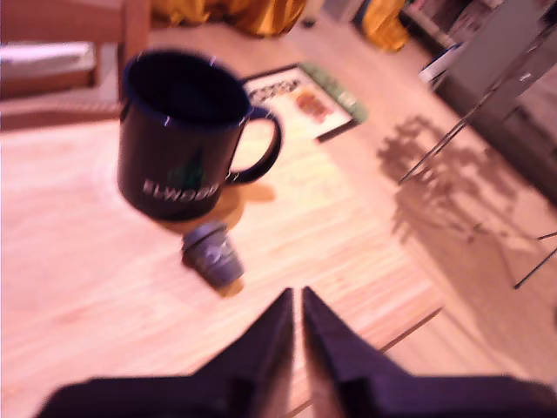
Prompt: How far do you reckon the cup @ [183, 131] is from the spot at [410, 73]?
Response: My estimate is 2233 millimeters.

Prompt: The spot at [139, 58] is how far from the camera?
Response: It's roughly 251 millimeters from the lens.

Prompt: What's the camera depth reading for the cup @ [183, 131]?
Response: That's 229 millimeters.

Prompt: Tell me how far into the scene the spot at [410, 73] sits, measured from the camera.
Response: It's 2195 millimeters away.

